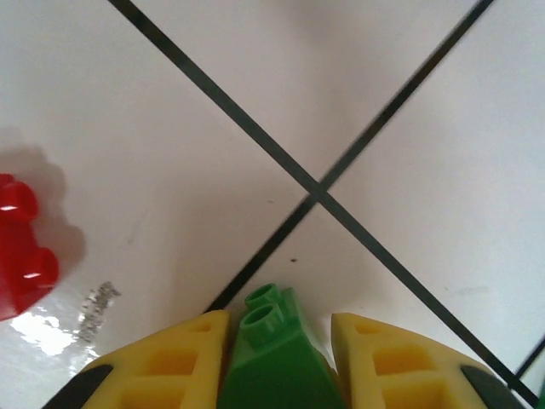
Operator: Which side edge, left or right, would the red lego @ column 21, row 247 leave the frame through if it took the shortest horizontal path out?
a. left
b. right
Robot: a. left
Operator: If y grows downward from the top of the photo, does the red lego @ column 21, row 247 have a smaller y than the green lego @ column 277, row 358?
a. yes
b. no
Robot: a. yes
Operator: Suppose the red lego @ column 21, row 247 was the goal and the gripper had been traveling to the left as the camera sees it. Has it stopped short or overshot?
a. overshot
b. stopped short
Robot: b. stopped short
